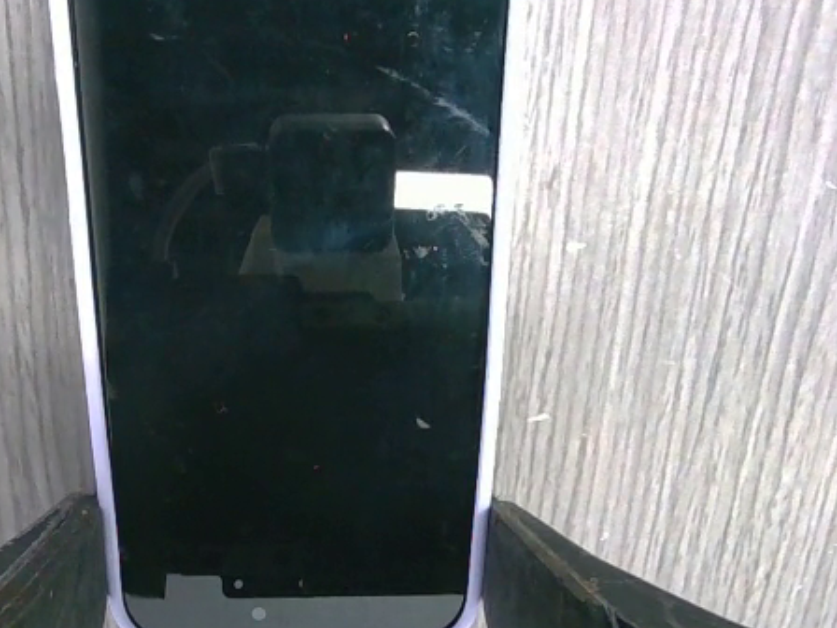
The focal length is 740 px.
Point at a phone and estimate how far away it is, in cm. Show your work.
Location: (290, 225)
Opposite edges: (81, 314), (503, 314)
Apparent size = 503 - 81 = 422 px
Physical size: about 7.4 cm
Distance = focal length * physical size / apparent size = 740 * 7.4 / 422 = 13.0 cm
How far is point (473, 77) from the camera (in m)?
0.119
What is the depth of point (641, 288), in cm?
14.3
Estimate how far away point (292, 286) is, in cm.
12.7
